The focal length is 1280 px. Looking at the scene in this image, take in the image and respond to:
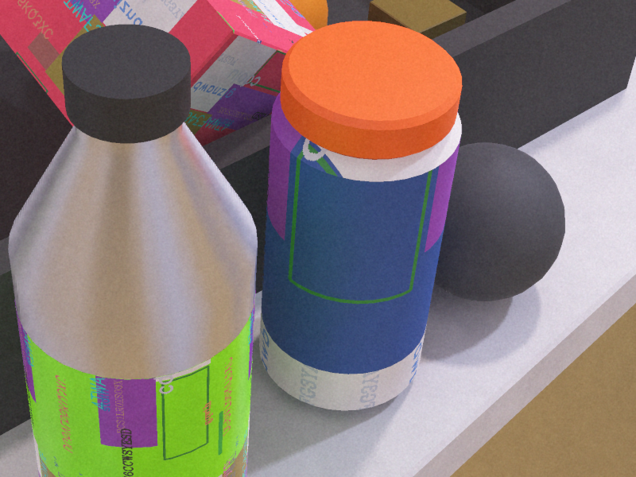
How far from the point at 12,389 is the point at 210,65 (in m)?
0.131

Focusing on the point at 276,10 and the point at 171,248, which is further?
the point at 276,10

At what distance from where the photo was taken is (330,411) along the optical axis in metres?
0.471

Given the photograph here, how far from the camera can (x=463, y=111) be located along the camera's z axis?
0.540 metres

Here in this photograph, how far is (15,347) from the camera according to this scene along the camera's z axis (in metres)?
0.431

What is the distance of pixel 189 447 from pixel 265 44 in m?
0.152

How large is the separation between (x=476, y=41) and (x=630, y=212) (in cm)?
11.0

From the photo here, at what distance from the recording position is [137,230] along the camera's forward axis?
0.310 metres

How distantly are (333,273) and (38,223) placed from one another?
12.3 centimetres

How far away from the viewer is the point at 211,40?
422 mm

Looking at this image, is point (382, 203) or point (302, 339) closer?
point (382, 203)

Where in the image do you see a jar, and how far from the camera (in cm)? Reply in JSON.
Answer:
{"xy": [356, 211], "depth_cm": 39.7}

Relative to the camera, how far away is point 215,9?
422 mm

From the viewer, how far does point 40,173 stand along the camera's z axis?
21.72 inches

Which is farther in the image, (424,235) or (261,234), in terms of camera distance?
(261,234)

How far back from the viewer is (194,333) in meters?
0.325

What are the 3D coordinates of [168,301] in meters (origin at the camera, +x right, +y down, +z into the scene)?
(-0.037, 0.016, 0.317)

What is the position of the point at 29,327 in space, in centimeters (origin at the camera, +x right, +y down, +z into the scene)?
(-7.5, 2.3, 33.4)

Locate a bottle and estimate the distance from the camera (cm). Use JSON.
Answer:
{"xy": [134, 277], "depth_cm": 31.3}
